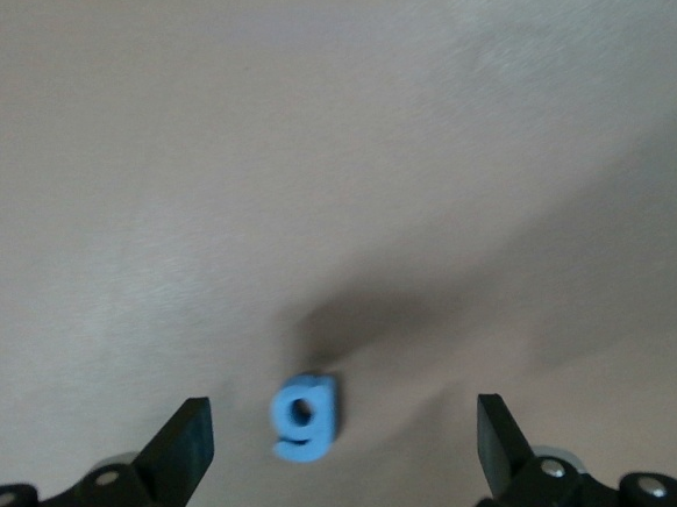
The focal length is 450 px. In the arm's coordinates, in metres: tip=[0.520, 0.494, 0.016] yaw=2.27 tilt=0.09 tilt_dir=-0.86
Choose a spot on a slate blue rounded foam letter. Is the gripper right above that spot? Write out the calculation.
Slate blue rounded foam letter: pixel (304, 407)
Where the gripper would land: (352, 378)
Error right in the picture: about -0.020 m
Error up in the picture: about -0.012 m
Picture right, in the arm's axes = (cos(yaw), sin(yaw)) = (cos(2.27), sin(2.27)) = (-0.644, 0.765)
Picture up, in the arm's axes = (-sin(yaw), cos(yaw)) = (-0.765, -0.644)
Move = error right * picture right + error up * picture up = -0.020 * (-0.644, 0.765) + (-0.012) * (-0.765, -0.644) = (0.022, -0.008) m
New position = tip + move = (0.520, 0.494) + (0.022, -0.008) = (0.542, 0.486) m
Length of the move = sqrt(0.022^2 + (-0.008)^2) = 0.023 m
Lined up (within 0.02 m)? 0.023 >= 0.02, so no
